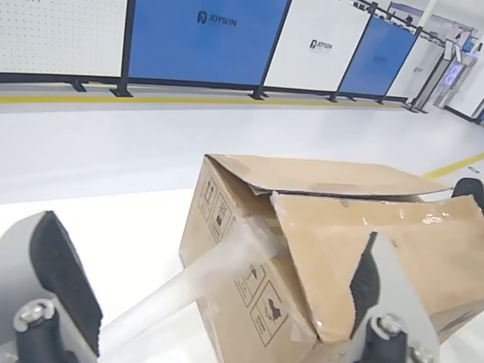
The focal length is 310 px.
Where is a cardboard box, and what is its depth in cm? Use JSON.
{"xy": [280, 324], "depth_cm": 23.7}
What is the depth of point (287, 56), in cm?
305.2
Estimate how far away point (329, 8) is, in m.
2.955
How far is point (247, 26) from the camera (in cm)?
260.9
